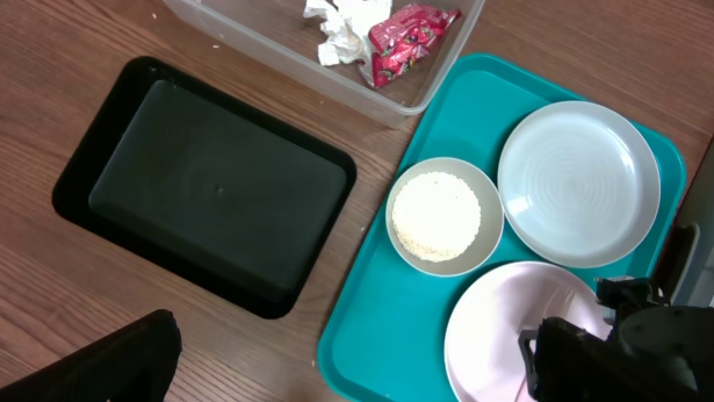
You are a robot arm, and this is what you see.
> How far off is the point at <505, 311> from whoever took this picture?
0.415 m
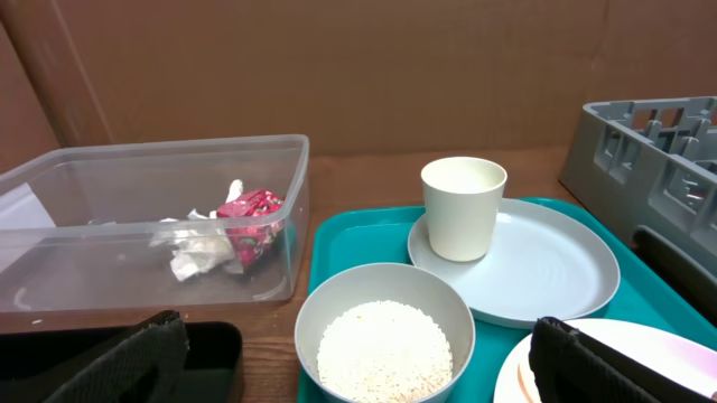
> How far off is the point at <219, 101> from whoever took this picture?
0.598 m
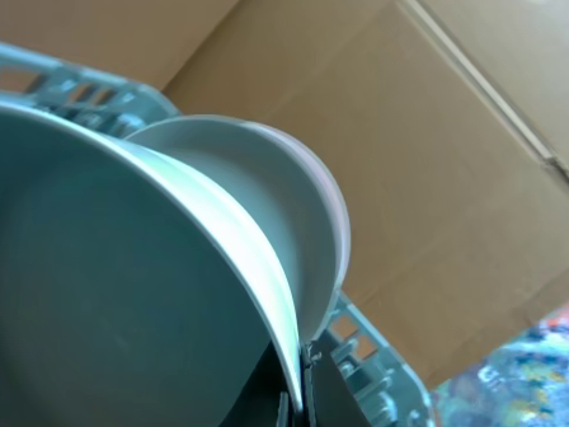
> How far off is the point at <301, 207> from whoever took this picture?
0.325 m
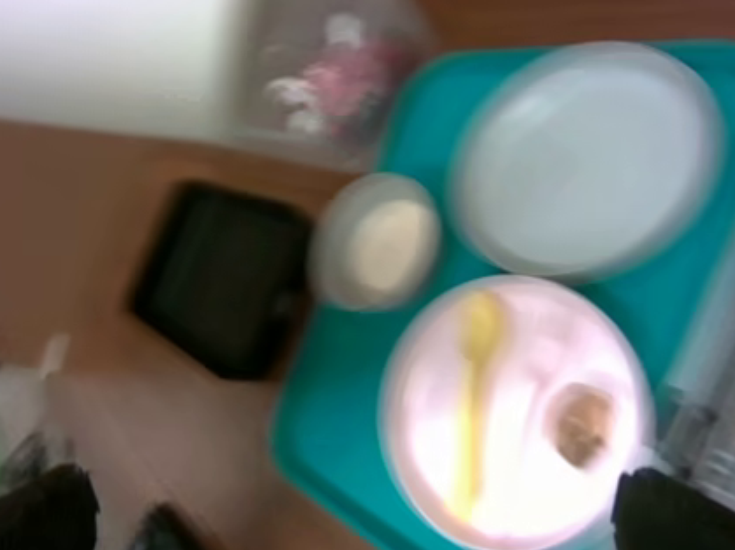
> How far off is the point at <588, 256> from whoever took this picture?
0.401 m
